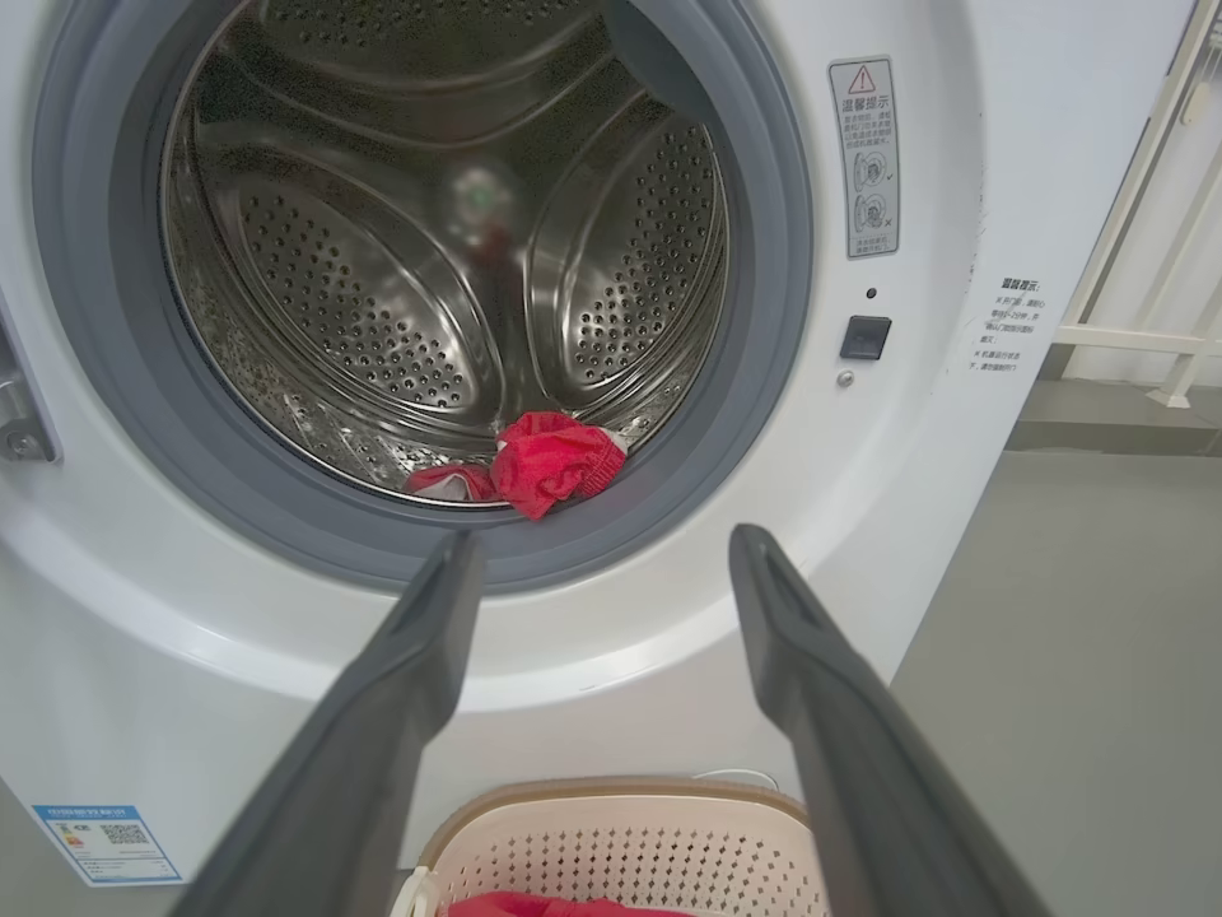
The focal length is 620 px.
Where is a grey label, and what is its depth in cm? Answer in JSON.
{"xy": [866, 156], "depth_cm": 27.0}
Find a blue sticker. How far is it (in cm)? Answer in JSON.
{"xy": [106, 843], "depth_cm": 43.0}
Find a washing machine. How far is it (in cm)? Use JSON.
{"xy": [1012, 178], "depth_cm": 26.5}
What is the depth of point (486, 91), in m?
0.52
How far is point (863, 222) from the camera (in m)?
0.29
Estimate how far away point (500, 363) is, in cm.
66.7
